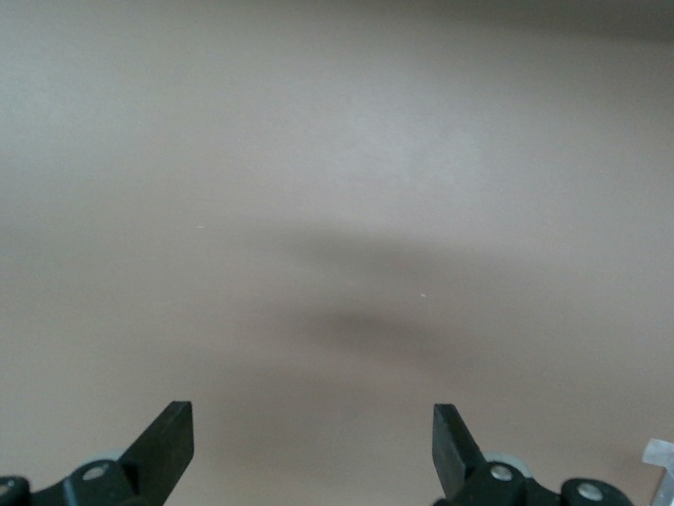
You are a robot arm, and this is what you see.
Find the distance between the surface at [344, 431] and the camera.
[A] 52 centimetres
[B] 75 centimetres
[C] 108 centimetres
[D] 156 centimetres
A
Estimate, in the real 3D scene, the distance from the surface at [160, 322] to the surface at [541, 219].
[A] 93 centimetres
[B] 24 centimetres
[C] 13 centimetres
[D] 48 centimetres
D
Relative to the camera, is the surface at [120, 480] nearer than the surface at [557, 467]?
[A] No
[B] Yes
B
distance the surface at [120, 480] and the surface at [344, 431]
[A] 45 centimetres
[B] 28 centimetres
A
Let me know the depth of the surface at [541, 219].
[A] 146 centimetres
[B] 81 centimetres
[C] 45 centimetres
C
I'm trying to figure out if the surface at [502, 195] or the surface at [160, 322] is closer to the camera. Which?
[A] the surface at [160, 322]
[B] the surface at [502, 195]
B
